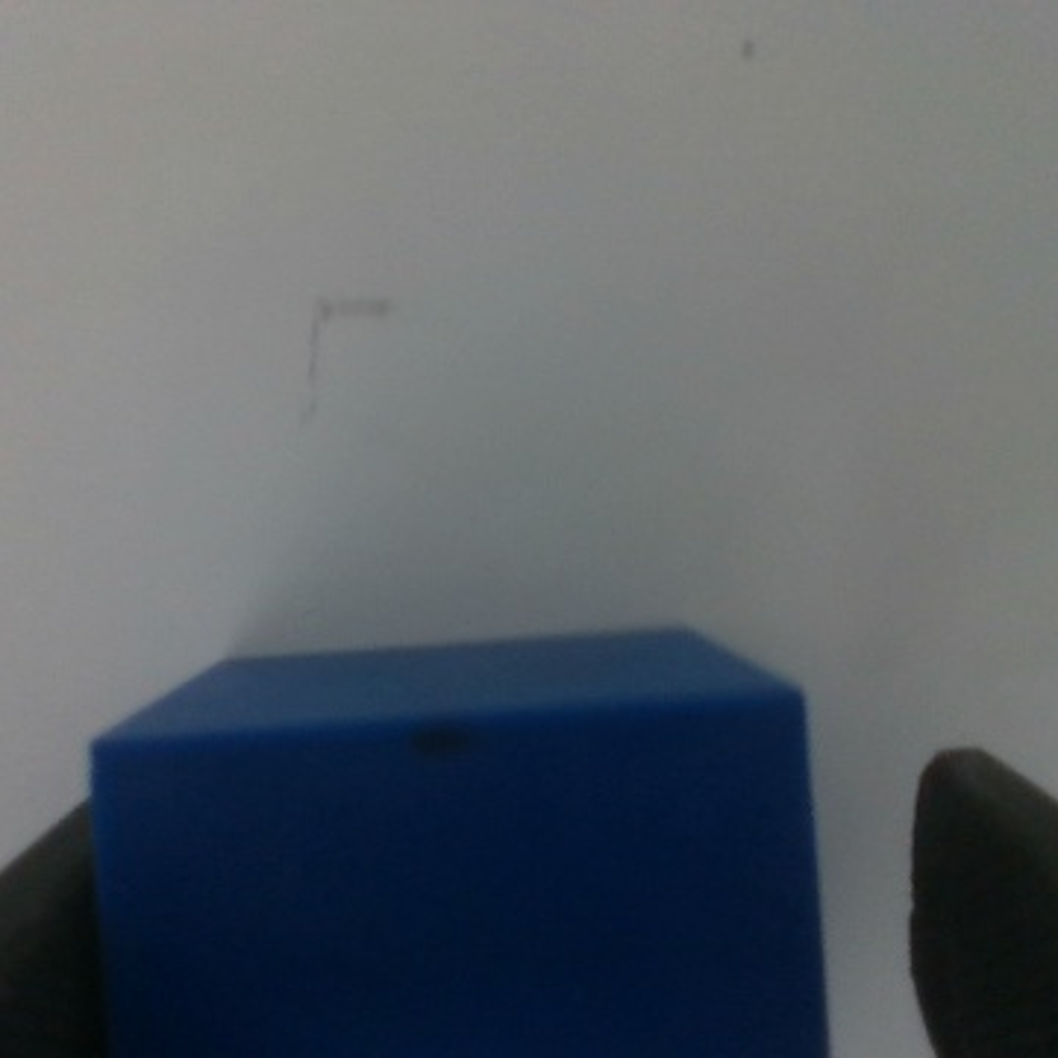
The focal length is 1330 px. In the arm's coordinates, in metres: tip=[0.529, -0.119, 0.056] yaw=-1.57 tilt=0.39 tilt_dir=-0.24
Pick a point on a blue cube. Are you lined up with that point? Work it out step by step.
Blue cube: at (462, 856)
Where the gripper would land: (560, 876)
Offset right in the image ≈ -0.010 m
Offset up in the image ≈ 0.007 m
Image right, in the arm's axes = (cos(yaw), sin(yaw)) = (cos(-1.57), sin(-1.57)) = (0.001, -1.000)
Image up, in the arm's axes = (-sin(yaw), cos(yaw)) = (1.000, 0.001)
Move = offset right * image right + offset up * image up = -0.010 * (0.001, -1.000) + 0.007 * (1.000, 0.001) = (0.007, 0.010) m
Goal = tip + move = (0.529, -0.119) + (0.007, 0.010) = (0.536, -0.109) m
Length of the move = sqrt(0.007^2 + 0.010^2) = 0.012 m
Lined up (within 0.02 m)? 0.012 < 0.02, so yes
